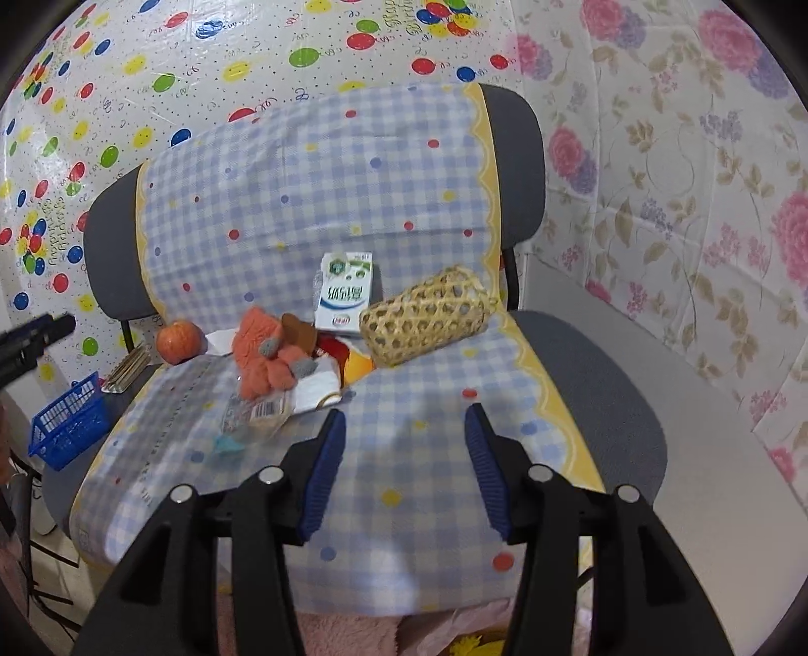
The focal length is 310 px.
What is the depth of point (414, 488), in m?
0.219
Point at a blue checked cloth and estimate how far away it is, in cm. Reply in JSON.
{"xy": [313, 202], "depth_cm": 37.7}
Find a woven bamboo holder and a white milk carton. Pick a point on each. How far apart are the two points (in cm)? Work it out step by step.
Woven bamboo holder: pixel (430, 315), depth ~ 32.8 cm
White milk carton: pixel (345, 292), depth ~ 39.1 cm
Difference across the image ~ 10.8 cm
Depth difference = 39.1 - 32.8 = 6.3 cm
Distance = sqrt(difference across the image**2 + depth difference**2) = sqrt(10.8**2 + 6.3**2) = 12.5 cm
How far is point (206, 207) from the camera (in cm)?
35.2
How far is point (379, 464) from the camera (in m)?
0.241
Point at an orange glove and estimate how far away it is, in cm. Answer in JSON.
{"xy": [267, 353], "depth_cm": 31.6}
